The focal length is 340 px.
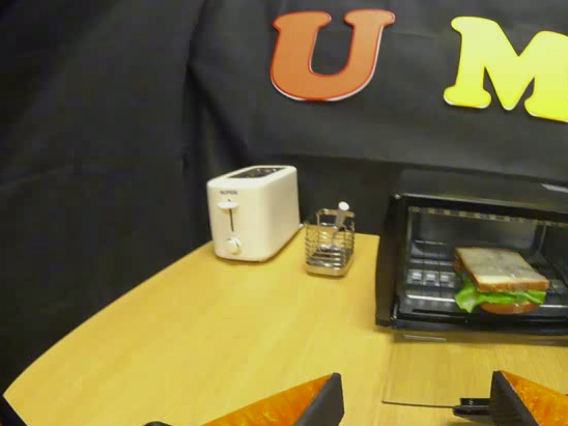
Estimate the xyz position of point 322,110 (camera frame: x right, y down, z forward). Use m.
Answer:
(0.076, -0.275, 0.757)

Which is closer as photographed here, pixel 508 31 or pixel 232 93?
pixel 508 31

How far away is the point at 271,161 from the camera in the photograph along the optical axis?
0.835 metres

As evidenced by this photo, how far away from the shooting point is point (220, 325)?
0.414 meters

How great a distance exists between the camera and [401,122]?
0.688 m

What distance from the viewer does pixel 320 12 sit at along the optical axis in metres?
0.711

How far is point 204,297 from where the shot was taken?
48.7 centimetres

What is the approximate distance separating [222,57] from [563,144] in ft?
2.956

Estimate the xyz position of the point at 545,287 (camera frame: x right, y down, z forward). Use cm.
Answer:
(29.3, 9.8, 28.2)

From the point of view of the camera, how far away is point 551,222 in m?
0.254

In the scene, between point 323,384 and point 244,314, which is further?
point 244,314

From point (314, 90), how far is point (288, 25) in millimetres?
233

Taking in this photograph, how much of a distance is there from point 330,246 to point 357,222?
0.248 meters

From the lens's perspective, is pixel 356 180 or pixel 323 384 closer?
pixel 323 384

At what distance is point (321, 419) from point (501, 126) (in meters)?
0.737

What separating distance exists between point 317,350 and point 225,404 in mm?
133

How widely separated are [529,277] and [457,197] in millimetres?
148

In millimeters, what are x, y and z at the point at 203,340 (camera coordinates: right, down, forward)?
(-114, 170, 383)

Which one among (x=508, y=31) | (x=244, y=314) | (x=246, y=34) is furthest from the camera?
(x=246, y=34)

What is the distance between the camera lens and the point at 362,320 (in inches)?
15.68

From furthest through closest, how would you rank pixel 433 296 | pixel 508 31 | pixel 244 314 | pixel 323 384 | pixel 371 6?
pixel 371 6 > pixel 508 31 > pixel 244 314 > pixel 433 296 > pixel 323 384

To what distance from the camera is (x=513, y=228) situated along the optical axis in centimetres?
44.7

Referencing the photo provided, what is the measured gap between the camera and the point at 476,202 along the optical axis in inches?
11.29
